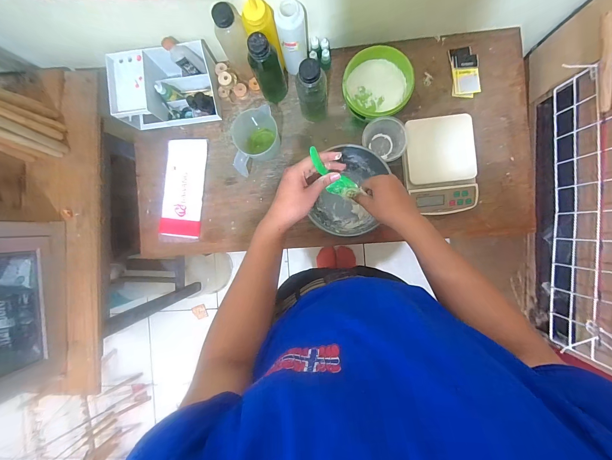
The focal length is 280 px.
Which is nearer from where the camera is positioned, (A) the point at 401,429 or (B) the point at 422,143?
(A) the point at 401,429

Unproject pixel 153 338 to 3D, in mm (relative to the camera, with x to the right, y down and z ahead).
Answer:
(-835, 593, 1507)

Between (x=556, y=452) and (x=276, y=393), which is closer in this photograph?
(x=556, y=452)

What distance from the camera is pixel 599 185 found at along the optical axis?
0.547 meters

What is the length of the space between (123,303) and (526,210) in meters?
1.580

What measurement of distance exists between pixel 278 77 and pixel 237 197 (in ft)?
0.979

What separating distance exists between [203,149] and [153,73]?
7.83 inches

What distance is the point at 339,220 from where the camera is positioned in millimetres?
699

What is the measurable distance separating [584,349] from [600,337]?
0.076m

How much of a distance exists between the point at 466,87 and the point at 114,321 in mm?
1111

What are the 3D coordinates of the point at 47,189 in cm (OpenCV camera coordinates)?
(-63.2, -9.9, 67.3)

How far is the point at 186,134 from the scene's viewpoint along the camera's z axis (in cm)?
71.7

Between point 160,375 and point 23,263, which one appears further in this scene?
point 160,375

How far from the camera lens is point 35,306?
23.86 inches

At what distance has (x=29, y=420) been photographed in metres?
1.246

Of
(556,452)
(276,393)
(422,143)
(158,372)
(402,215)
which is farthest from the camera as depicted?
(158,372)

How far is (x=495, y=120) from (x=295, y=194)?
55.2 cm

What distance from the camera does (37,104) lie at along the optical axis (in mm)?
628

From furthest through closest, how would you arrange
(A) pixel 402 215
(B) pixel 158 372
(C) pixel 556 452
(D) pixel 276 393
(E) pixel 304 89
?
(B) pixel 158 372 > (E) pixel 304 89 > (A) pixel 402 215 > (D) pixel 276 393 > (C) pixel 556 452

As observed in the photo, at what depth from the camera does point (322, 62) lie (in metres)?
0.660

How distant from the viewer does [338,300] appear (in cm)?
41.0

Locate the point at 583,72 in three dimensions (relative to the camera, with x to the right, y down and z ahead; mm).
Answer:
(586, -332, 582)

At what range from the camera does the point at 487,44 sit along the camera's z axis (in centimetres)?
66.0
